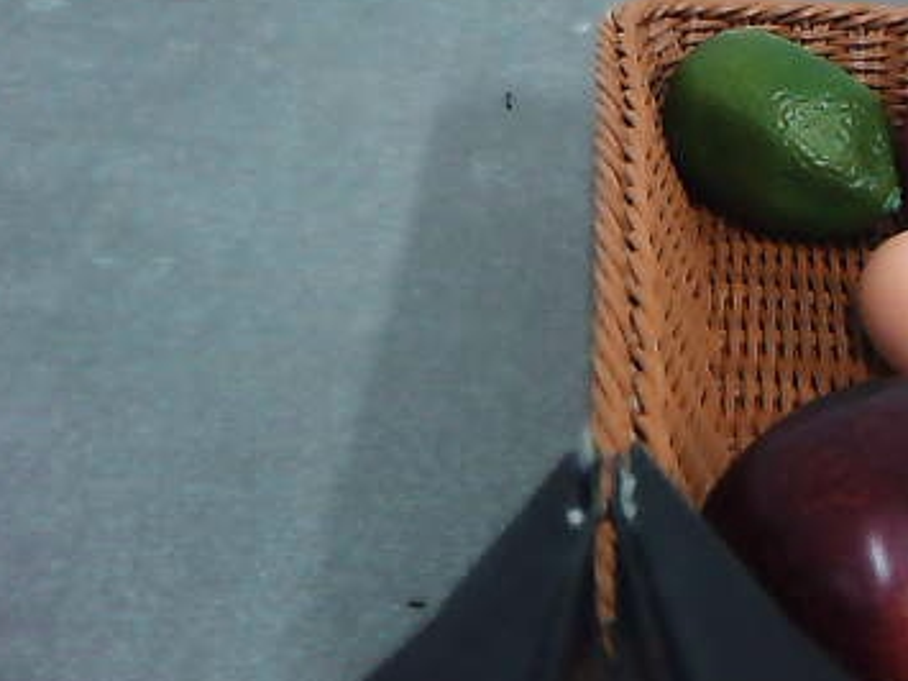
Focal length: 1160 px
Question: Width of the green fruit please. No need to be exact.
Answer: Roughly 3 inches

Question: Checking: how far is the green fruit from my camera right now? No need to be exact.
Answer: Roughly 14 inches

